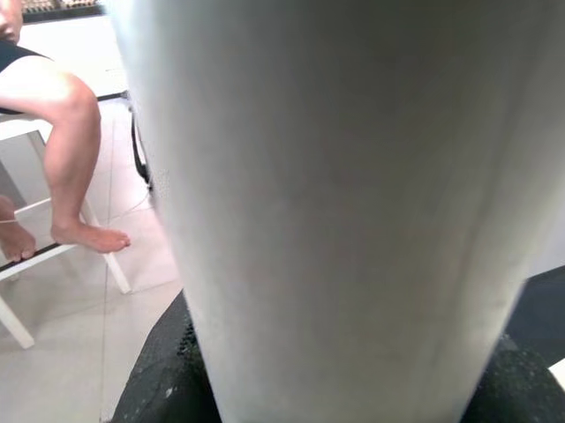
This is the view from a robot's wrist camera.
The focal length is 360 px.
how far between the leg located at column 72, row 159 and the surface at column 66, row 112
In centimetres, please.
10.6 cm.
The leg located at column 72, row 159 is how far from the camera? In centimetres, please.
82.7 cm.
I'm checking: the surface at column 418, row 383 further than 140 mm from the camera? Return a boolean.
False
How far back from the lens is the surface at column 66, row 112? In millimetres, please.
802 mm.
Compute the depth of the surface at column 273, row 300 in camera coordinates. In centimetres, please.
5.3 cm.
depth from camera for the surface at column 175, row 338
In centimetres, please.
6.7 cm.
